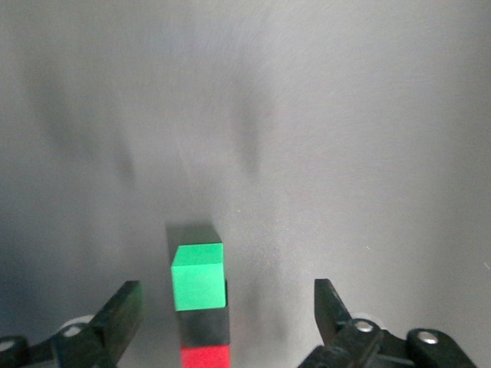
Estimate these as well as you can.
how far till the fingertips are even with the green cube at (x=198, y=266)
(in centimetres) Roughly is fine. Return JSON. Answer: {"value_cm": 3}
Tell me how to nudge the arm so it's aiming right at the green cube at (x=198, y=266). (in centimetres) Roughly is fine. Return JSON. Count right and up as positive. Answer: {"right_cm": -2, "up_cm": 1}
